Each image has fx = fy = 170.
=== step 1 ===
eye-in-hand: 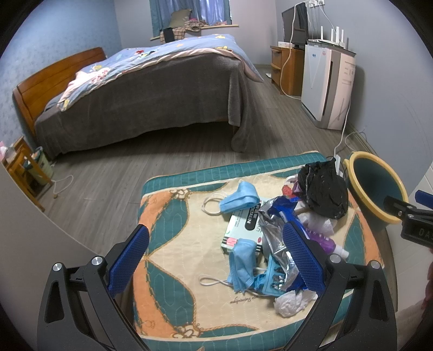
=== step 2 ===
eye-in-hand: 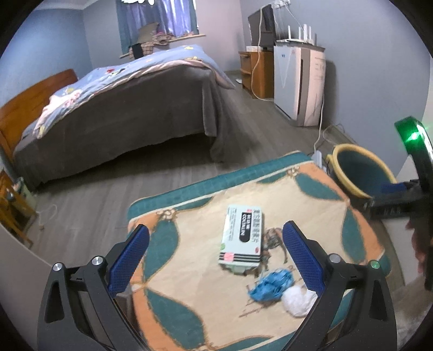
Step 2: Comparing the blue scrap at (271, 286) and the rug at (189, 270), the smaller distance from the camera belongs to the blue scrap.
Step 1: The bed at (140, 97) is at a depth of 73.1 cm.
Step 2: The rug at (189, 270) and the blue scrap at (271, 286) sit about 14.9 cm from each other.
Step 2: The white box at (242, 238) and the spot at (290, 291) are 13.4 cm apart.
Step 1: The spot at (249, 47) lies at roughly 233.7 cm from the camera.
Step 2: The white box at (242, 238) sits 28.9 cm from the camera.
